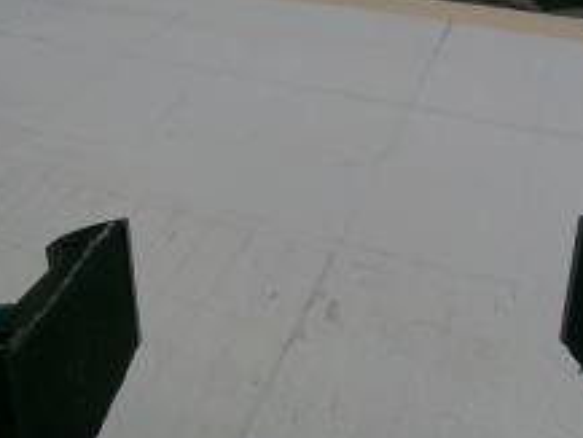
true distance the point at x=549, y=92 to the point at x=30, y=278: 31 centimetres
the point at x=347, y=407 to the point at x=482, y=92 dist: 23 centimetres
the point at x=302, y=396 camera distance: 20 centimetres
the point at x=552, y=366 distance from viewpoint: 21 centimetres
estimated depth of the point at x=549, y=92: 36 centimetres
measured depth of the point at x=482, y=92: 36 centimetres
depth at the point at x=347, y=407: 20 centimetres
